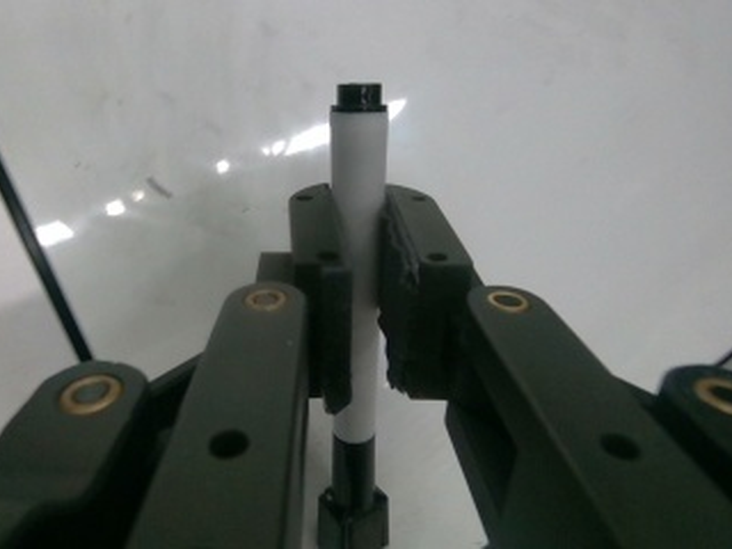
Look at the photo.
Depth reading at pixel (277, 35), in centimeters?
13
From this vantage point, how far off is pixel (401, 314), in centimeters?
9
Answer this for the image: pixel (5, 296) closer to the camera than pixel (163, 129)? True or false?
false
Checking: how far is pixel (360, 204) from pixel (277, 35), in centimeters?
6
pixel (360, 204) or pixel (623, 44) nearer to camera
pixel (360, 204)
